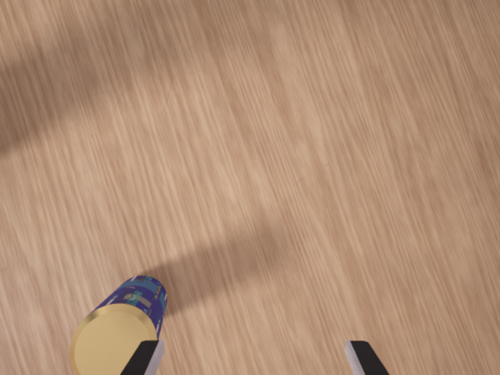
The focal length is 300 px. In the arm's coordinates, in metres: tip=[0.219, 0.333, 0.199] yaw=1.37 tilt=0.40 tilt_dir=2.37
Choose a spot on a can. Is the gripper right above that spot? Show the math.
Can: at (119, 327)
Spot straight below the gripper: (208, 268)
Offset right in the picture ≈ -0.067 m
Offset up in the picture ≈ -0.019 m
Picture right, in the arm's axes = (cos(yaw), sin(yaw)) = (cos(1.37), sin(1.37)) = (0.199, 0.980)
Picture up, in the arm's axes = (-sin(yaw), cos(yaw)) = (-0.980, 0.199)
Move = offset right * picture right + offset up * picture up = -0.067 * (0.199, 0.980) + (-0.019) * (-0.980, 0.199) = (0.005, -0.069) m
New position = tip + move = (0.219, 0.333) + (0.005, -0.069) = (0.224, 0.264) m
Distance to move = sqrt(0.005^2 + (-0.069)^2) = 0.069 m
Lined up (within 0.02 m)? 0.069 >= 0.02, so no
